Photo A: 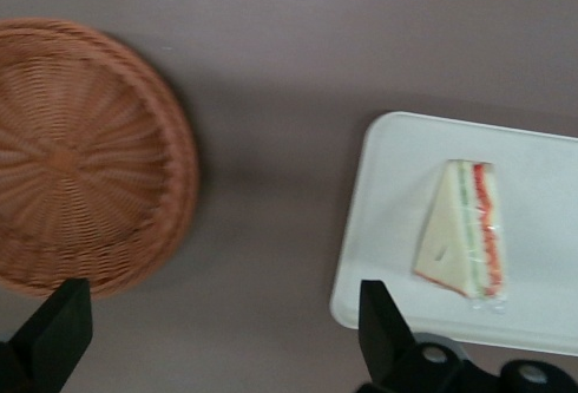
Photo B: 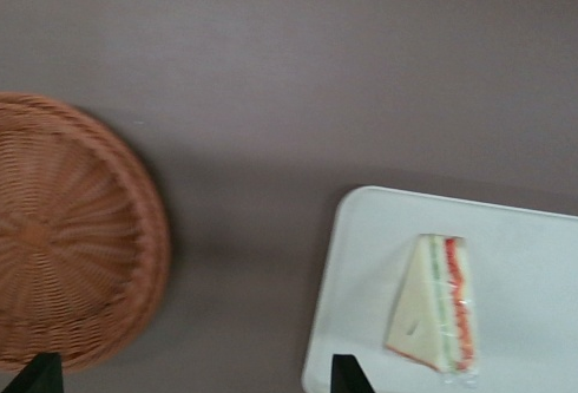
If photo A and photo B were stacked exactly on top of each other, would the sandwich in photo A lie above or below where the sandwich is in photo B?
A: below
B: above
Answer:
B
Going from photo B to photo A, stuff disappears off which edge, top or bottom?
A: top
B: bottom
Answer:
A
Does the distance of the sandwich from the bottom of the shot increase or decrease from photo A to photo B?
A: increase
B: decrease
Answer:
B
